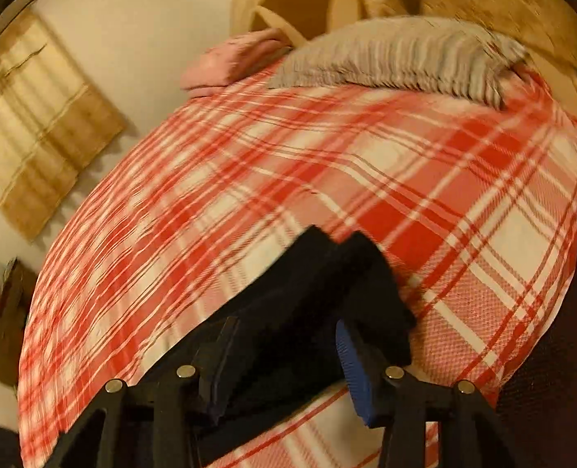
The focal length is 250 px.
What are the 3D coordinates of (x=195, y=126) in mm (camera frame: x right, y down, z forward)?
(-304, -365, 745)

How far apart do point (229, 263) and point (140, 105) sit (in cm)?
219.9

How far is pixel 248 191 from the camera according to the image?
36.1 centimetres

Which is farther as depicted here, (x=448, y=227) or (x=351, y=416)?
(x=448, y=227)

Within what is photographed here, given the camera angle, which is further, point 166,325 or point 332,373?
point 166,325

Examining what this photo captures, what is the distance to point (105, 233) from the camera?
0.58 m

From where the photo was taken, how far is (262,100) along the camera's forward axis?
609 millimetres

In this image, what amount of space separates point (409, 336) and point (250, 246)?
18.0 centimetres

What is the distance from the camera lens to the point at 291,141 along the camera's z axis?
40.4 cm

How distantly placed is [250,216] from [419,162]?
7.95 inches

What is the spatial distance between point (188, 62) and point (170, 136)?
58.73 inches

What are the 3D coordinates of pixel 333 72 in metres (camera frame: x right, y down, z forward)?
(0.099, -0.361, 0.469)

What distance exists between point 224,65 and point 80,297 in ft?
3.17

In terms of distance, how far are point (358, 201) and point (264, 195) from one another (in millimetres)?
143

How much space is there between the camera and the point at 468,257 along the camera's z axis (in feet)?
0.45

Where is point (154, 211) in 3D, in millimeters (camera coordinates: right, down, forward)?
(-286, -54, 485)

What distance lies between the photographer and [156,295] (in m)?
0.31

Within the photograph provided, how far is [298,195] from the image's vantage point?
0.28m

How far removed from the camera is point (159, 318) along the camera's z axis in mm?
279

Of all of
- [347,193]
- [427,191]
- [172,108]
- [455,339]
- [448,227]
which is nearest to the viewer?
[455,339]

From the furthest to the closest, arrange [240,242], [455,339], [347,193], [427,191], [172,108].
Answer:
[172,108], [240,242], [347,193], [427,191], [455,339]

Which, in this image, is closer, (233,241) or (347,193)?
(347,193)

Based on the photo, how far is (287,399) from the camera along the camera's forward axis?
0.14 m
